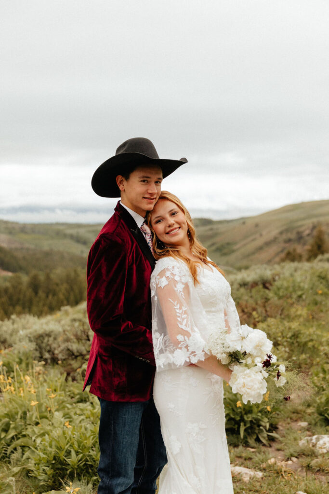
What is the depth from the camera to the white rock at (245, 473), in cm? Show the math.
Edge pixels: (230, 469), (262, 477)
True size across the view ≈ 31.4 cm
Size in pixels = √((262 − 230)² + (477 − 469)²) = 33 px
Focal length ≈ 430 px
Depth = focal length × true size / size in pixels = 430 × 31.4 / 33 = 409.2 cm
